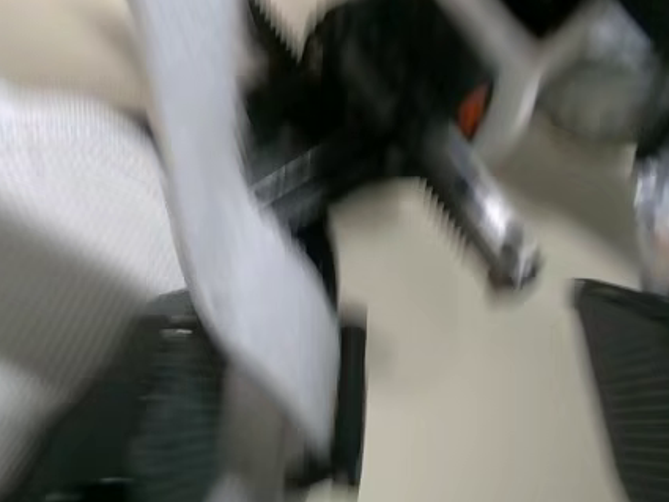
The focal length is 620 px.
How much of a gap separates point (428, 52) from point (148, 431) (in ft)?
0.378

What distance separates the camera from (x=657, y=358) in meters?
0.074

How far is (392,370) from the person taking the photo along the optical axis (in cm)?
18.5

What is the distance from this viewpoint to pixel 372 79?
0.150 m

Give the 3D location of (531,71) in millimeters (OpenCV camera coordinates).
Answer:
(46, -42, 144)

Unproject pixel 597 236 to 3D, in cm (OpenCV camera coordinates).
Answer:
(11.9, -0.6, 27.7)

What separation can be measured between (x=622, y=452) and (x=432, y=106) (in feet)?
0.302

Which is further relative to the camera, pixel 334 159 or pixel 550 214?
pixel 550 214

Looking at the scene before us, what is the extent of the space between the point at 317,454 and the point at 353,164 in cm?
8.3

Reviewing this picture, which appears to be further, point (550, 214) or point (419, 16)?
point (550, 214)

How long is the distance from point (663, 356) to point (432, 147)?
0.277ft

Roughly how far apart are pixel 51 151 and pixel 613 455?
0.098 metres

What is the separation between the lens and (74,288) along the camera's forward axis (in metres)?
0.096

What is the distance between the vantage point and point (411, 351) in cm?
19.2

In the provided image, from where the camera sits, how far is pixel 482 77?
0.489ft

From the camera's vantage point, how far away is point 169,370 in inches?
2.77

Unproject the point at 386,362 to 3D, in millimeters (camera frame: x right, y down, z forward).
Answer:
(16, 34, 186)

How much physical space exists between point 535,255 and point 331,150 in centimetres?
5.7

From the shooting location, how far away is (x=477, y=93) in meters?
0.151

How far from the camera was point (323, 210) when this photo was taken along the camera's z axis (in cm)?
15.5
